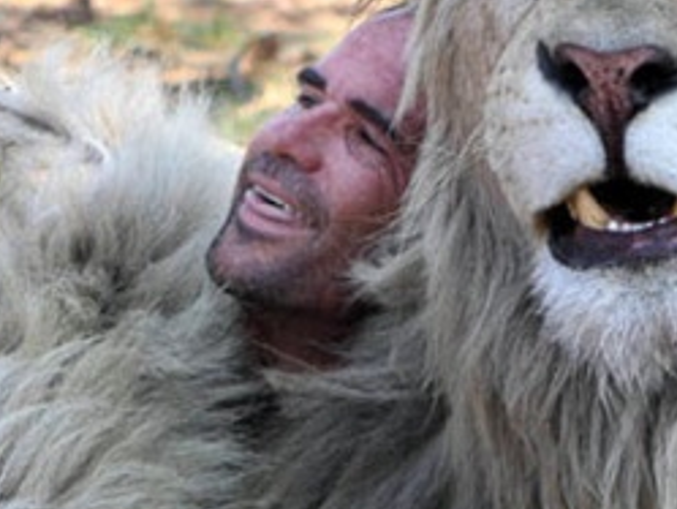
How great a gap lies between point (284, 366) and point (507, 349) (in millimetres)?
864

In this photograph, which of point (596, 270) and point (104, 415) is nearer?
point (596, 270)

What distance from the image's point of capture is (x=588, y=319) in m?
3.46

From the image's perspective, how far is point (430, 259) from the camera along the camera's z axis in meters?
3.86

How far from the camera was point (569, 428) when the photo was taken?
363cm

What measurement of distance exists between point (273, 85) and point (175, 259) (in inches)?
150

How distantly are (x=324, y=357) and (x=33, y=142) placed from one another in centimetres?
89

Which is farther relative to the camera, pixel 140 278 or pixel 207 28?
pixel 207 28

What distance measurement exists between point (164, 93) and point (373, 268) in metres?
1.45

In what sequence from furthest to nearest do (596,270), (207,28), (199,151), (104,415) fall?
1. (207,28)
2. (199,151)
3. (104,415)
4. (596,270)

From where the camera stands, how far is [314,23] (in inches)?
383

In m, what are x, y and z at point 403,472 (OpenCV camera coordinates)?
(0.11, 0.35, 4.17)

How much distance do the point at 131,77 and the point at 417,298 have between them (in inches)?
60.8

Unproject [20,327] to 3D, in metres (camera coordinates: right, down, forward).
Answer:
(-0.54, 0.12, 4.34)

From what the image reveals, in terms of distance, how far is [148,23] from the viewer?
31.0 feet

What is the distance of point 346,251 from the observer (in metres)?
4.35

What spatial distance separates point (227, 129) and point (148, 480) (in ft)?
10.9

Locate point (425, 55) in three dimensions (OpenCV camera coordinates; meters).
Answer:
(0.13, -0.30, 3.97)

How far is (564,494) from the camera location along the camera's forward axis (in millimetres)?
3693

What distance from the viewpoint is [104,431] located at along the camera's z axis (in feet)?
13.8

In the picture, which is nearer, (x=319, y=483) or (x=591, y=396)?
(x=591, y=396)

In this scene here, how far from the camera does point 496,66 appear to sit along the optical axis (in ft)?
11.9

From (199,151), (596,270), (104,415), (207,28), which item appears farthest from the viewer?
(207,28)
